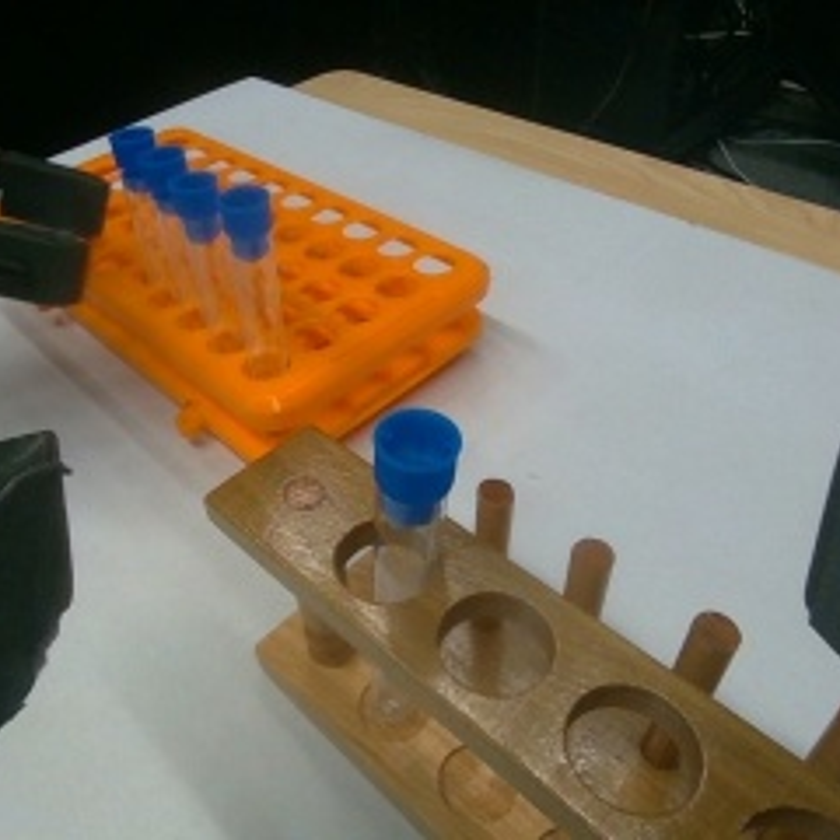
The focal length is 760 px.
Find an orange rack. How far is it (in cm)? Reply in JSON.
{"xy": [383, 288], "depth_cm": 31.3}
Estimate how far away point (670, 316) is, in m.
0.355
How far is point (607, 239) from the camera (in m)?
0.408
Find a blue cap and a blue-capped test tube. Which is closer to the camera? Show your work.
Blue cap: at (418, 439), depth ≈ 14.2 cm
Blue-capped test tube: at (194, 187), depth ≈ 25.1 cm
Depths: 14.2 < 25.1
Closer to the camera: blue cap
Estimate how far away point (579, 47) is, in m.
1.479
